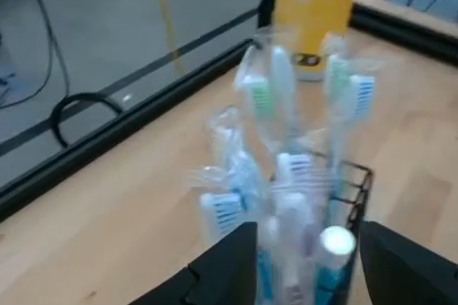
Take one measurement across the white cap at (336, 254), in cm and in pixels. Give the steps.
Actual size ≈ 2.8 cm
Opposite edges: (336, 270), (338, 226)
Size in pixels = √((338 − 336)² + (270 − 226)²) = 44 px
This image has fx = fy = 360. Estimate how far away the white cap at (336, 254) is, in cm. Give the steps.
Depth = focal length × actual size ÷ size in pixels = 360 × 2.8 ÷ 44 = 22.9 cm
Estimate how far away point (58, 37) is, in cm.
212.1
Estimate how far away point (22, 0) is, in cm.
238.0
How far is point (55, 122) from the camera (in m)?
1.365
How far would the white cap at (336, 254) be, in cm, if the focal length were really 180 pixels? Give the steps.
Depth = focal length × actual size ÷ size in pixels = 180 × 2.8 ÷ 44 = 11.5 cm
